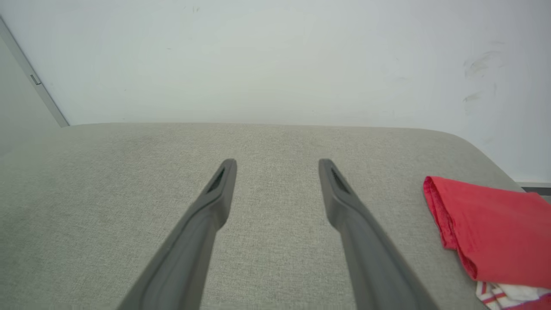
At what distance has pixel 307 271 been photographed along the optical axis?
0.224 meters

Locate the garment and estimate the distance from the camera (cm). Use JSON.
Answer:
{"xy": [494, 228], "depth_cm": 22.8}

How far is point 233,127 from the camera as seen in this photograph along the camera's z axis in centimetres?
50.6

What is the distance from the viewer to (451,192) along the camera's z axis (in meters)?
0.268

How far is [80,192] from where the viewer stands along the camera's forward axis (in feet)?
1.081

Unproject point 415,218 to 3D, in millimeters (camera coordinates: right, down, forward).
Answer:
(183, 85, 271)

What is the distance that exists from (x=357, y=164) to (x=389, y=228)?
0.127m

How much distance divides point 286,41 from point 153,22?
0.369 m

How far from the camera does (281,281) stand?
21.8cm

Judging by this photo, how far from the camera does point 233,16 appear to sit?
53.4 cm

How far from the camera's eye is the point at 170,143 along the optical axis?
1.453ft

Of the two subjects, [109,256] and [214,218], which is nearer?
[214,218]

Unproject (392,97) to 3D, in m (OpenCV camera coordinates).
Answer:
(0.334, -0.156, 0.597)

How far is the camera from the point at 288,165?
1.183ft

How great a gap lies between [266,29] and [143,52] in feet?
1.249

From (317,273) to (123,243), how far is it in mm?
235

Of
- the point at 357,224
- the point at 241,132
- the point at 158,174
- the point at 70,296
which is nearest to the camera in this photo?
the point at 357,224

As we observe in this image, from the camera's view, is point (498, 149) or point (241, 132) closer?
point (241, 132)
